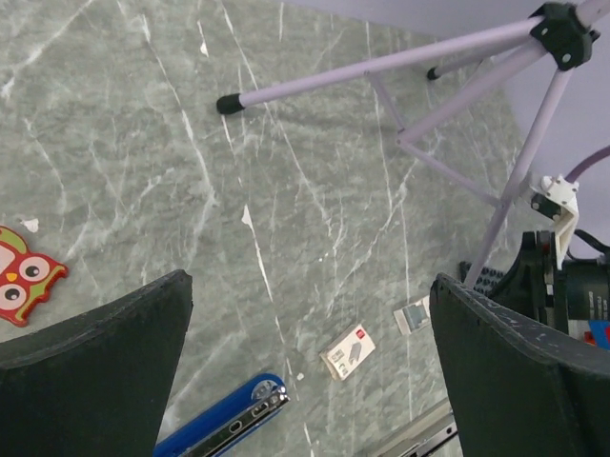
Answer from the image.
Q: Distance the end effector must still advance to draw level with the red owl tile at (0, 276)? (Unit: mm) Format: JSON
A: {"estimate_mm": 68}
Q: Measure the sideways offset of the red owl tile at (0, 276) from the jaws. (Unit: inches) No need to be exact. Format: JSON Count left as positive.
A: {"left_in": 9}
